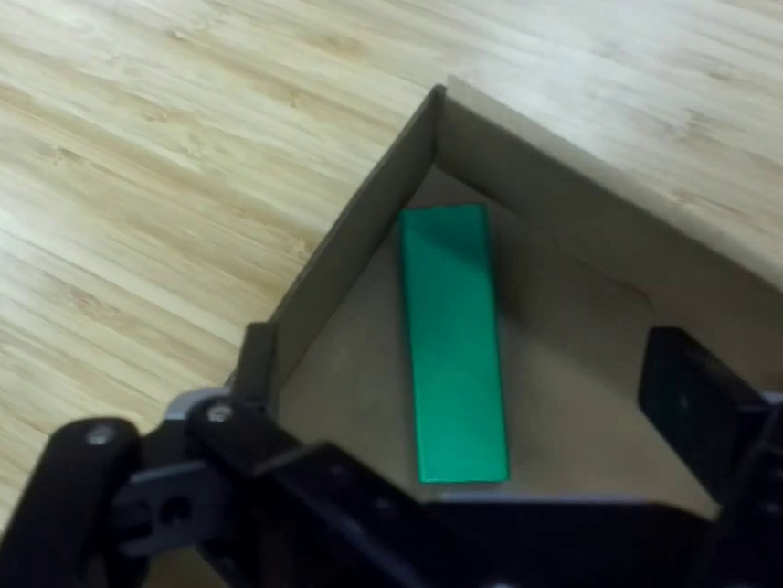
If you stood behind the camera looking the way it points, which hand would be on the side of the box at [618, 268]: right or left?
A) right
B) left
A

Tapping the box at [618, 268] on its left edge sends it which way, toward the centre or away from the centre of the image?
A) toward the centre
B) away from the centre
B

